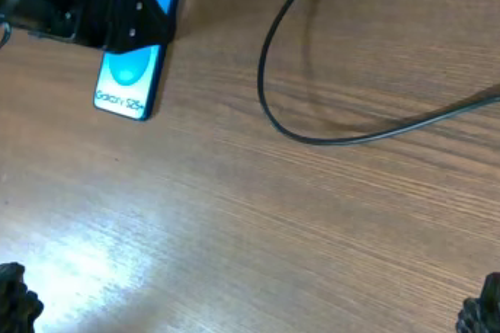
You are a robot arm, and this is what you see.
1. L/R offset to the phone from the tips?
left: 11.9 centimeters
2. Measured only along the gripper's pointing direction, how far away from the fingertips is the phone?
34.3 centimeters
